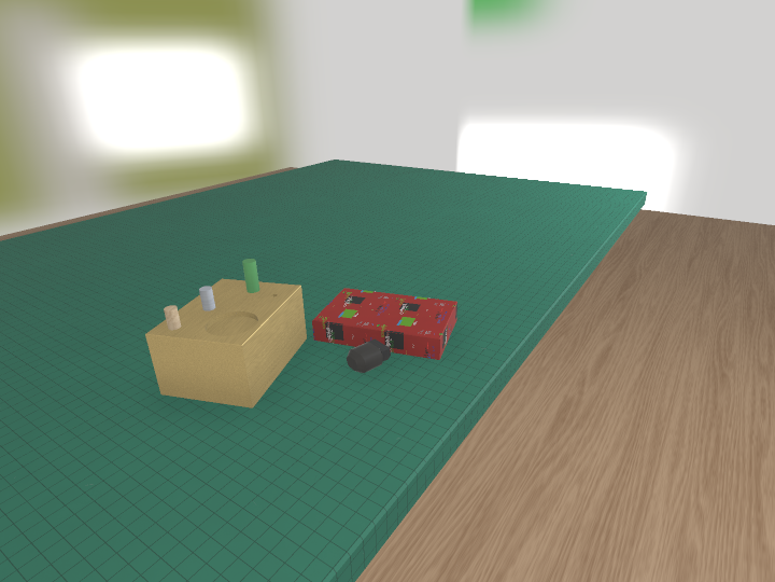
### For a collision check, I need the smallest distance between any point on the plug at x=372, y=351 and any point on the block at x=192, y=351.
59 millimeters

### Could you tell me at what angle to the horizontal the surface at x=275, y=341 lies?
90 deg

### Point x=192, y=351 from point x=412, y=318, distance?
210 millimeters

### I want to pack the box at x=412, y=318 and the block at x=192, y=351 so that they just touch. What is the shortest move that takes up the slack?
9 millimeters

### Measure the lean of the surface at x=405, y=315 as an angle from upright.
90 deg

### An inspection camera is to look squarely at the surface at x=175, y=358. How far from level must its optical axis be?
0 deg

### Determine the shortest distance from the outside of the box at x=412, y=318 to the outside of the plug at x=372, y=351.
5 millimeters

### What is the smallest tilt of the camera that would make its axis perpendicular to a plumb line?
25 deg

